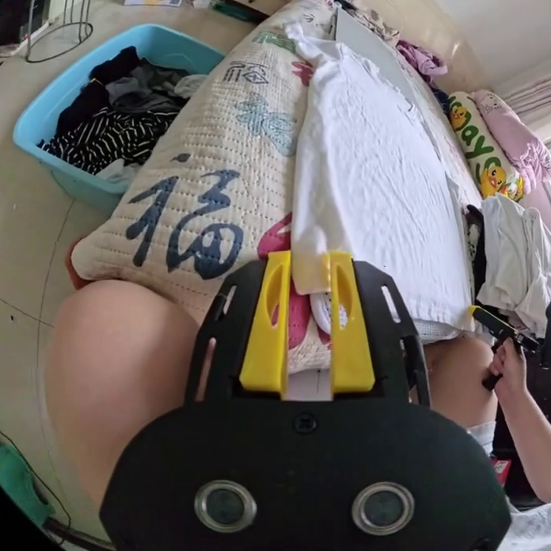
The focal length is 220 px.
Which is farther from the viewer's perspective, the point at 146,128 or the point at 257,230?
the point at 146,128

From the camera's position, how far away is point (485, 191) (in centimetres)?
97.1

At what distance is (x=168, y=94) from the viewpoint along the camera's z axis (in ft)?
1.826

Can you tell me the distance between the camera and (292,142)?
0.245 meters

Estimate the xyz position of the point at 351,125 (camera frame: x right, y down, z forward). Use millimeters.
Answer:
(118, -246, 297)

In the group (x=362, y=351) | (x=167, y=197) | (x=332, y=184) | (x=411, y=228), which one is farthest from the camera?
(x=411, y=228)

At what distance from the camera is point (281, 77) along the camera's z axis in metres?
0.272

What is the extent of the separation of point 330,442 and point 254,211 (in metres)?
0.185

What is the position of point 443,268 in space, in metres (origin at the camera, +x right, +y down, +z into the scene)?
(0.331, -0.006, 0.360)

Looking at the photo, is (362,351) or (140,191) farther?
(140,191)

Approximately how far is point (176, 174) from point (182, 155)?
2.6 cm

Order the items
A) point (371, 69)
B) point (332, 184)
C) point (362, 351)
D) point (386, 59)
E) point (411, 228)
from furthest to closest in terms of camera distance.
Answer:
point (386, 59) → point (371, 69) → point (411, 228) → point (332, 184) → point (362, 351)

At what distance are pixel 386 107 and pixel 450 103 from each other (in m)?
1.658

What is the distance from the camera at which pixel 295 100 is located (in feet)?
0.893

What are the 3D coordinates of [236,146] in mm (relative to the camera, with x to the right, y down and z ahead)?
(-44, -130, 206)

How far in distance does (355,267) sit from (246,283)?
0.171 ft

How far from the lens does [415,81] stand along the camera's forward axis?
34.62 inches

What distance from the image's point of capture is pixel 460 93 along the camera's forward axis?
1.000m

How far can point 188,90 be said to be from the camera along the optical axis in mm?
553

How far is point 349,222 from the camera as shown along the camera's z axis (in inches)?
9.73

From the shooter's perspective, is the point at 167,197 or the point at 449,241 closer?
the point at 167,197

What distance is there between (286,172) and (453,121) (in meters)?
1.917

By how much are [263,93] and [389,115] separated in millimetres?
352
